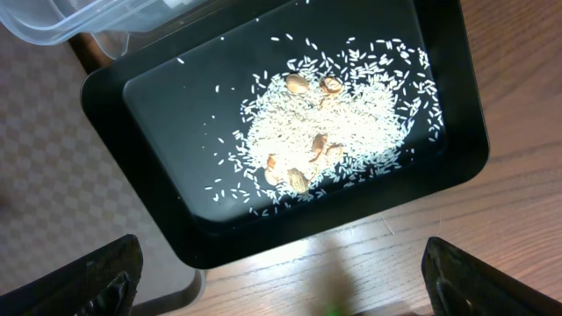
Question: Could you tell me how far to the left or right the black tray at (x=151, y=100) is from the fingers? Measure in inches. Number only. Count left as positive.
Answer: +4

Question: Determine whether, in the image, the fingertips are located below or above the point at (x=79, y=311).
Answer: above

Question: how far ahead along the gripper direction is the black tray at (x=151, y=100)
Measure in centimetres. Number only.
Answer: 17

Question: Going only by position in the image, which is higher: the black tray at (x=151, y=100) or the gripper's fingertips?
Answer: the black tray at (x=151, y=100)

